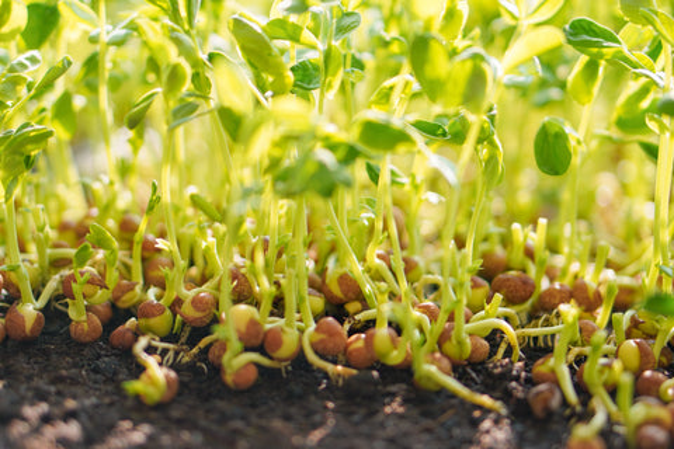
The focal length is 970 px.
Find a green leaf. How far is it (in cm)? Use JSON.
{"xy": [261, 52], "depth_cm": 16.3}
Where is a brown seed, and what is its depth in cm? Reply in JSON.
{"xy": [514, 286], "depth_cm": 19.6}
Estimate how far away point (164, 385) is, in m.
0.163
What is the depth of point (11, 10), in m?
0.189
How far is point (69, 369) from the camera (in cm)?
17.6
